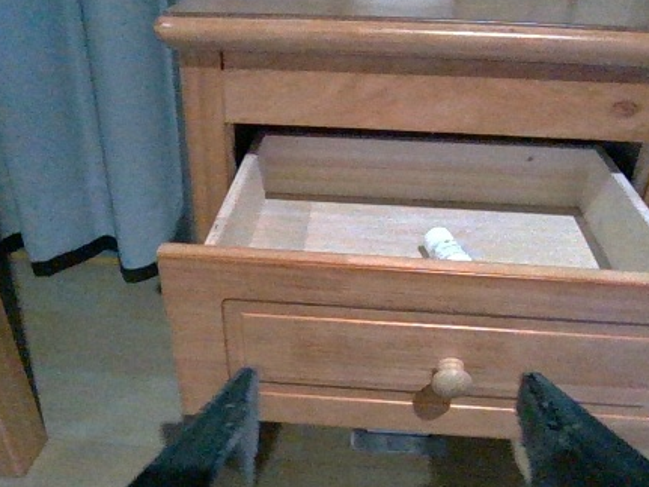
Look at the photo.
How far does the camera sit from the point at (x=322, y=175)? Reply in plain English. The camera depth at the point at (x=322, y=175) is 0.610 m.
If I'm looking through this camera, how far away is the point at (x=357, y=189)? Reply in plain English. The point at (x=357, y=189) sits 0.616 m from the camera.
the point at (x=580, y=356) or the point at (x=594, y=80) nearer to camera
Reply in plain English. The nearer to the camera, of the point at (x=580, y=356) and the point at (x=594, y=80), is the point at (x=580, y=356).
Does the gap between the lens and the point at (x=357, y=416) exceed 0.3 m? Yes
